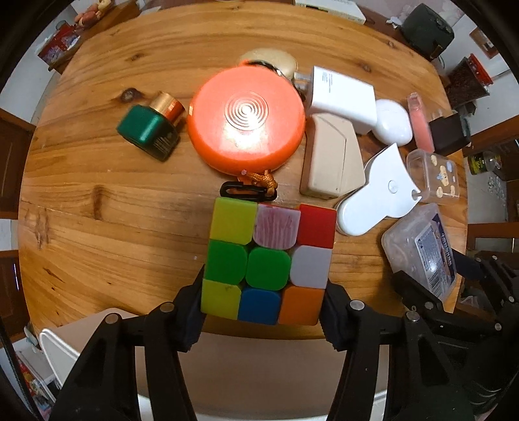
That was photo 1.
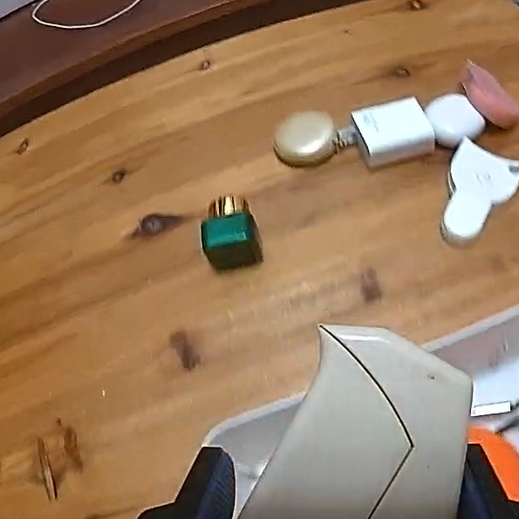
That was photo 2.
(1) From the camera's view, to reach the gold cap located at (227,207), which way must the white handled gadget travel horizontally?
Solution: left
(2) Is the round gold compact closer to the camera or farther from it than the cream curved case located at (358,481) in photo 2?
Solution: farther
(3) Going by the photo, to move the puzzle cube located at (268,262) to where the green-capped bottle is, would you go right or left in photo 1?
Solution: left
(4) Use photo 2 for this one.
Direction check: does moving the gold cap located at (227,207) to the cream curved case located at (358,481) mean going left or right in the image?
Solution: right
